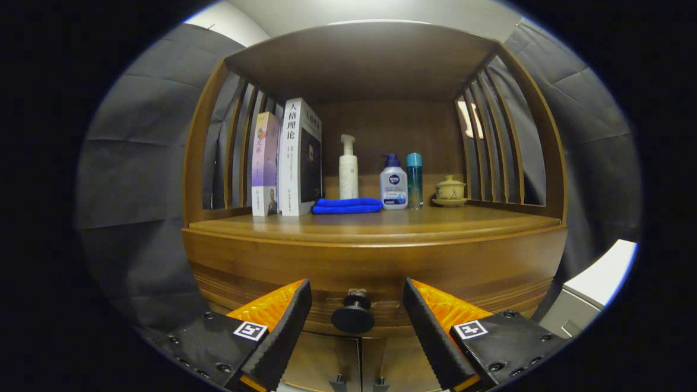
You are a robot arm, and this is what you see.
Camera distance of the spot at pixel (281, 293)? Give it in cm.
11.6 centimetres

Is the spot at pixel (323, 138) in front of the spot at pixel (519, 164), as seen from the camera? Write 1 for yes and 0 for no.
0

Would you say the spot at pixel (263, 134) lies more than 20 centimetres from where the camera is? Write 1 for yes and 0 for no.
1

How far away does the spot at pixel (396, 62) sit from the point where this was shot? Give it in cm.
33.0 centimetres

